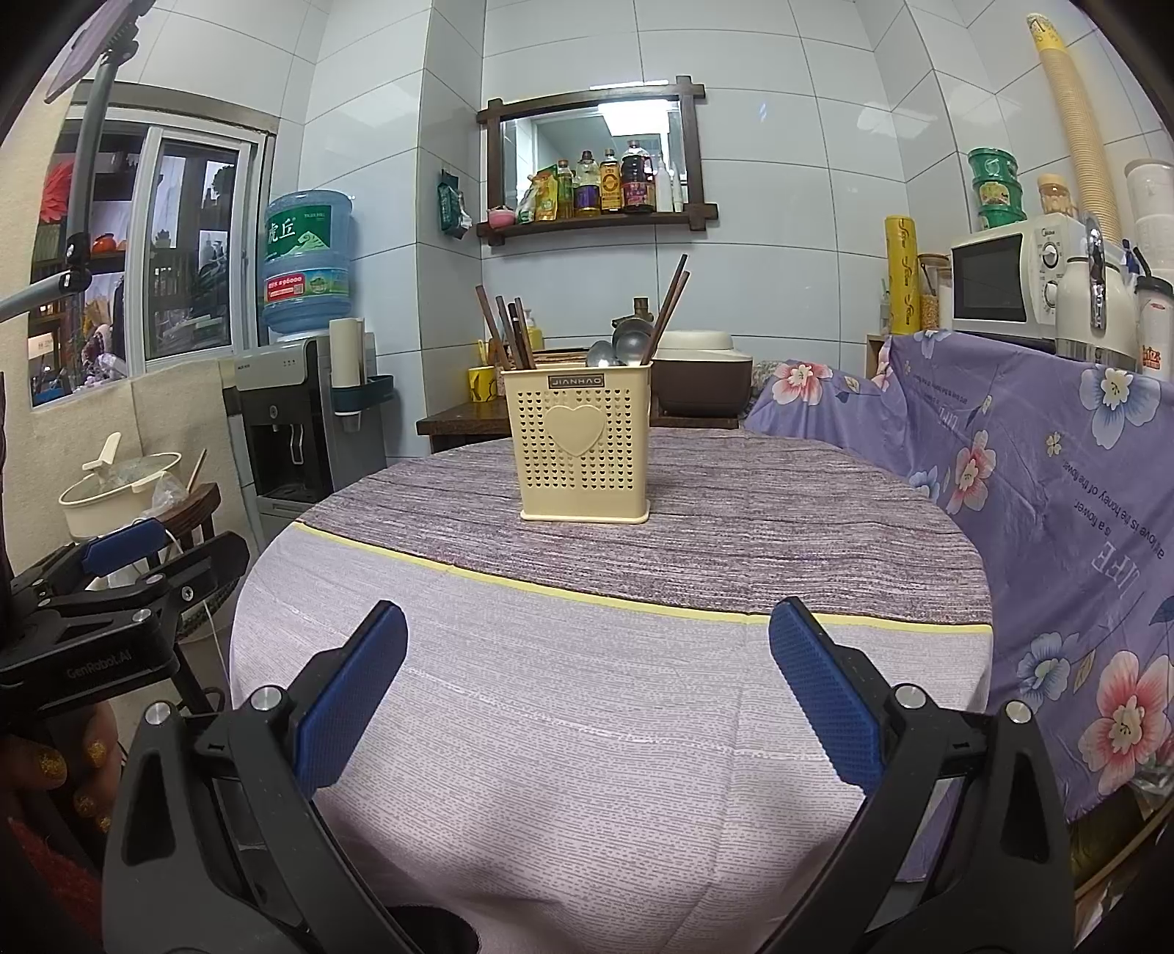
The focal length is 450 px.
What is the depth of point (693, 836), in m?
0.135
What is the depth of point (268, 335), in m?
1.067
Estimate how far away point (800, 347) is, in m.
1.286
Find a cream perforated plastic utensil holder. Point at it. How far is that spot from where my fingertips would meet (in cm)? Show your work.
Where the fingertips would meet: pixel (592, 597), depth ≈ 12.9 cm
Cream perforated plastic utensil holder: pixel (577, 422), depth ≈ 42.5 cm
Forward = object depth − fingertip depth = 42.5 − 12.9 = 29.6 cm
Right of the fingertips ≈ -1.2 cm
Down from the fingertips ≈ -8.4 cm
Total distance = √(forward² + right² + down²) = √(29.6² + (-1.2)² + (-8.4)²) = 30.8 cm
